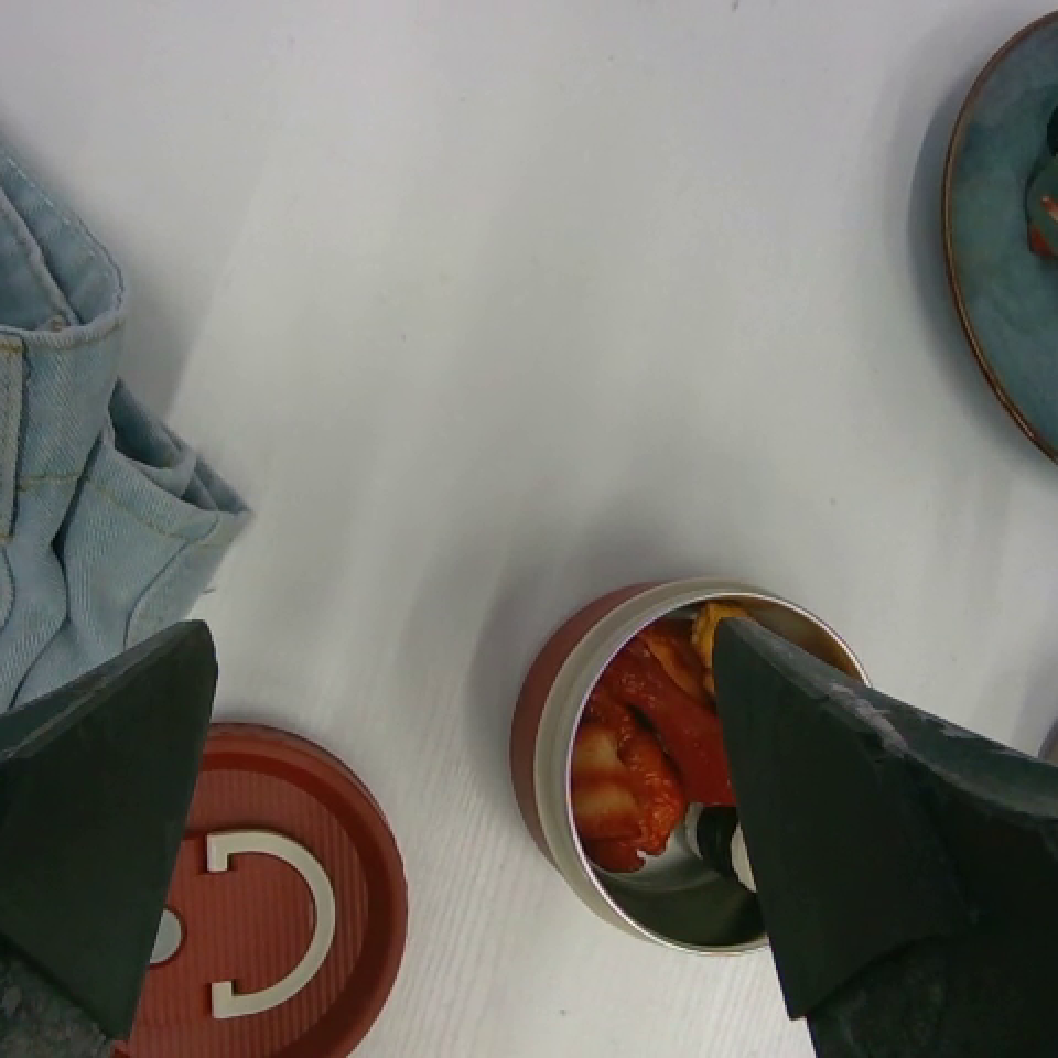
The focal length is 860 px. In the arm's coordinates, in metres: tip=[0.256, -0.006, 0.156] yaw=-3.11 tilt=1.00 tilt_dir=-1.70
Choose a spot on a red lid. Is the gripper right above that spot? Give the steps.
Red lid: pixel (278, 946)
Going straight down, the gripper lands at: (361, 627)
Offset right in the image ≈ -0.026 m
Offset up in the image ≈ -0.095 m
Image right, in the arm's axes = (cos(yaw), sin(yaw)) = (cos(-3.11), sin(-3.11)) = (-1.000, -0.032)
Image up, in the arm's axes = (-sin(yaw), cos(yaw)) = (0.032, -1.000)
Move = offset right × image right + offset up × image up = -0.026 × (-1.000, -0.032) + (-0.095) × (0.032, -1.000) = (0.023, 0.096) m
Goal = tip + move = (0.256, -0.006) + (0.023, 0.096) = (0.279, 0.090) m
Length of the move = √(0.023² + 0.096²) = 0.099 m
Lined up (within 0.02 m)? 0.099 ≥ 0.02, so no
